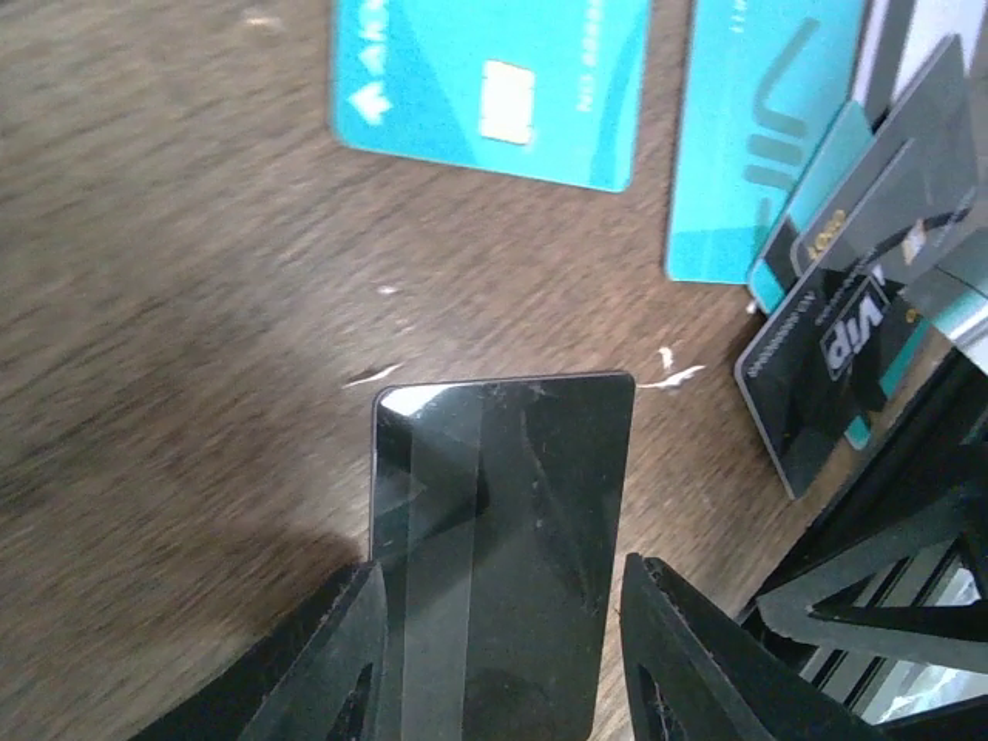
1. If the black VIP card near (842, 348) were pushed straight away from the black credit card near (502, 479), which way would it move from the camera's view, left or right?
right
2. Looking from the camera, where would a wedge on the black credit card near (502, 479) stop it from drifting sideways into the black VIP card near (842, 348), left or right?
right
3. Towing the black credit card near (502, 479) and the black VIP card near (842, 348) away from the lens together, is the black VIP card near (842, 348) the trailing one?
no
